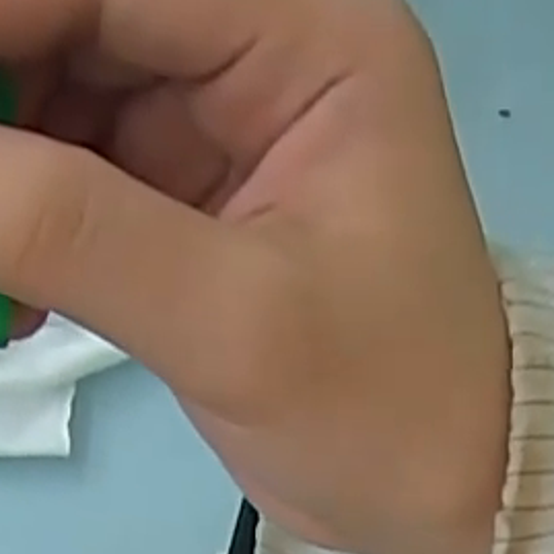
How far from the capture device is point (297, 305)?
6.10 inches

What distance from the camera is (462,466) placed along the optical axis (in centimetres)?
17.3

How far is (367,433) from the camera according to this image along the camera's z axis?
16.2 centimetres

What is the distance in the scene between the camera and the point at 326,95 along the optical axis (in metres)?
0.17

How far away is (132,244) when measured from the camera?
0.15m

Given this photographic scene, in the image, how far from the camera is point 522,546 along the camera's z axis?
7.00 inches

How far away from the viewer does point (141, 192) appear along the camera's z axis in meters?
0.15

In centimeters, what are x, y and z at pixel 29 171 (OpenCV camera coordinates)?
(-3.1, -1.3, 14.9)

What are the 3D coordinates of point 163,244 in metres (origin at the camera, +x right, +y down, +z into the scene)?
(-0.015, -0.004, 0.153)

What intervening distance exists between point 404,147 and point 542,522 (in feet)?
0.20

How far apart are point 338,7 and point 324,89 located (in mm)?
12

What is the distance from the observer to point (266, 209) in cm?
16.9

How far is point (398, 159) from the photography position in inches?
6.69

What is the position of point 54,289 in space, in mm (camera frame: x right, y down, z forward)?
(-28, 2, 151)
